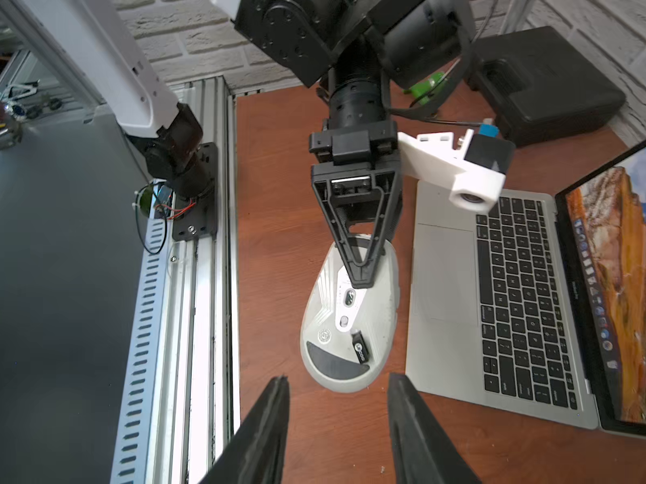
If the camera pans right, does the slim silver-grey laptop leave the frame earlier or later than whatever is at the centre right now?
Later
Drag the slim silver-grey laptop horizontally toward the nearest side edge of the frame. Which of its sides is at the back, right or left?
Left
In a depth visualization where nearer surfaces are drawn brighter, which would appear darker, the upturned grey-white oval mouse or the slim silver-grey laptop?
The slim silver-grey laptop
